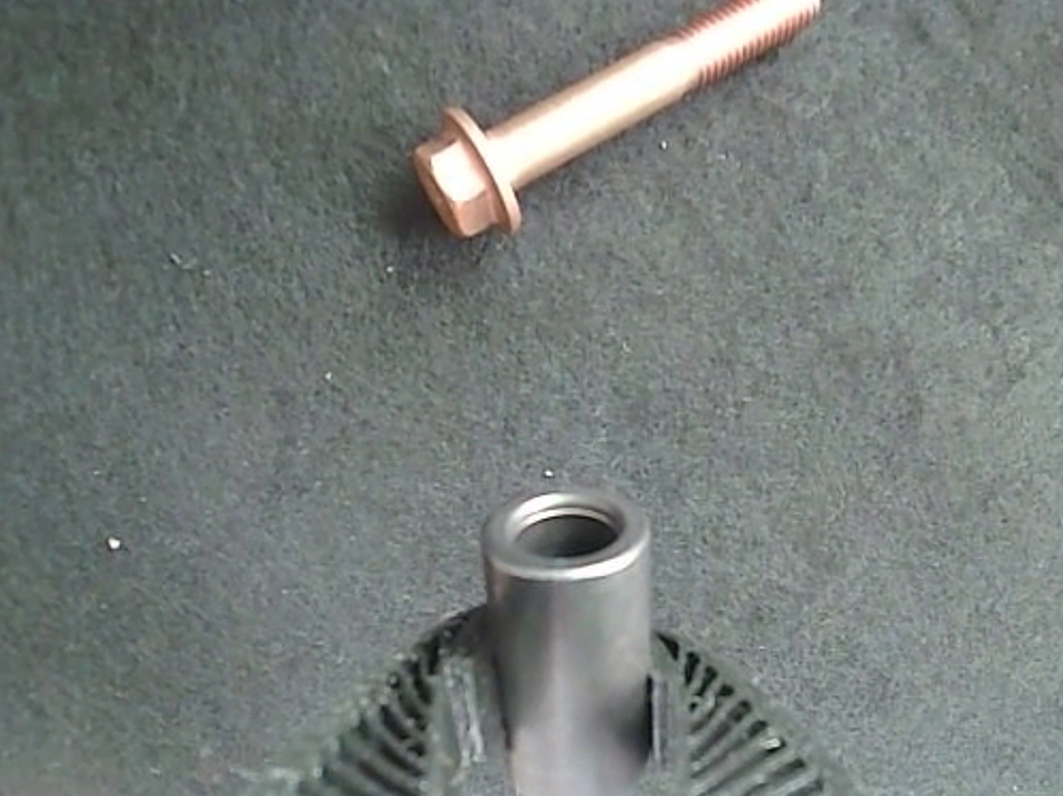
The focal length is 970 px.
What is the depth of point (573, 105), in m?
0.158
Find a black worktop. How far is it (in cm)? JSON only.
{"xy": [991, 421], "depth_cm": 19.9}
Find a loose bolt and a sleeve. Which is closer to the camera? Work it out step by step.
Loose bolt: pixel (607, 103), depth: about 16.0 cm
Sleeve: pixel (566, 615), depth: about 10.6 cm
Compare the depths: 10.6 < 16.0
Closer: sleeve
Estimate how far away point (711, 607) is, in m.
0.191
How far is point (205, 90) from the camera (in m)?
0.157
